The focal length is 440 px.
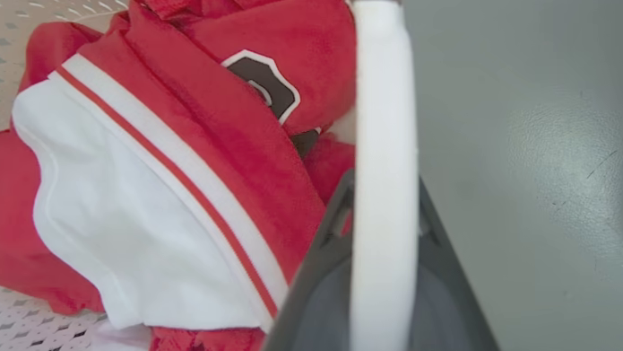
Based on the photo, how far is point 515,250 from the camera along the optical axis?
0.374m

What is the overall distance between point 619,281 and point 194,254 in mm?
357

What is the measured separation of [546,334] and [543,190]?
5.01 inches

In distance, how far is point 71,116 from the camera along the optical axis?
178mm

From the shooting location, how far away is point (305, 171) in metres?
0.178

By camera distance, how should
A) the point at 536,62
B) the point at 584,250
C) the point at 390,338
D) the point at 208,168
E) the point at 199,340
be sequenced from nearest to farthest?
1. the point at 390,338
2. the point at 208,168
3. the point at 199,340
4. the point at 536,62
5. the point at 584,250

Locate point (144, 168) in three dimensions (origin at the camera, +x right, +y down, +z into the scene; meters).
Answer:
(-0.060, -0.003, 0.168)

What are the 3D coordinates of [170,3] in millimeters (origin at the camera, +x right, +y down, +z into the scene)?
(-56, -69, 176)

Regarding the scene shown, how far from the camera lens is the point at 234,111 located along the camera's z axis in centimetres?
17.2

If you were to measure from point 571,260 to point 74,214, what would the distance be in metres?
0.366

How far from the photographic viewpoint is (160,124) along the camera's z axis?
16.5 centimetres

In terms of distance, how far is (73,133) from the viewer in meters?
0.179

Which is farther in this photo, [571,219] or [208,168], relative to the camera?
[571,219]

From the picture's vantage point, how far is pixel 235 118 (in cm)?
17.2

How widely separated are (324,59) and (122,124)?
78mm

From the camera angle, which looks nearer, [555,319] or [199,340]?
[199,340]

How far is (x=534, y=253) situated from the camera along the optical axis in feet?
1.211

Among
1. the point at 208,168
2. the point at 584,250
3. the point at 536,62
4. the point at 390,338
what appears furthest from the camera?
the point at 584,250

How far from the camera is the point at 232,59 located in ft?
0.578

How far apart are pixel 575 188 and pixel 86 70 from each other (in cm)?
35.7

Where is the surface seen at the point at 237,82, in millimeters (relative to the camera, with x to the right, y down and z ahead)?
(-29, -37, 174)

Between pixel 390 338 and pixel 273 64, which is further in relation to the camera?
pixel 273 64
